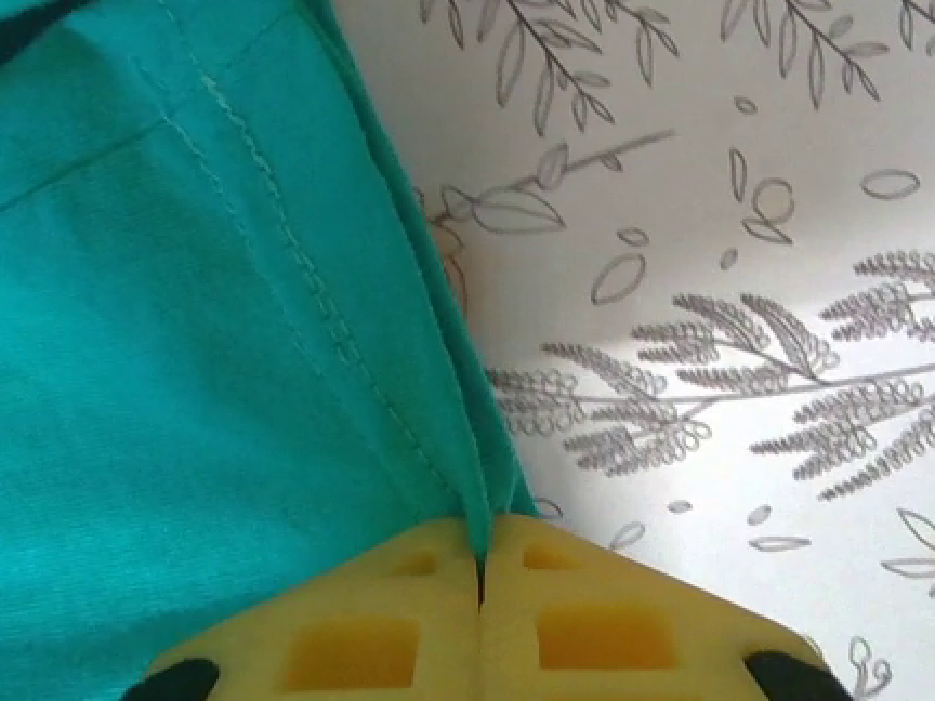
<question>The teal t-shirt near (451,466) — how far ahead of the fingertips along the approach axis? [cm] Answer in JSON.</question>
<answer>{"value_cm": 1.3}</answer>
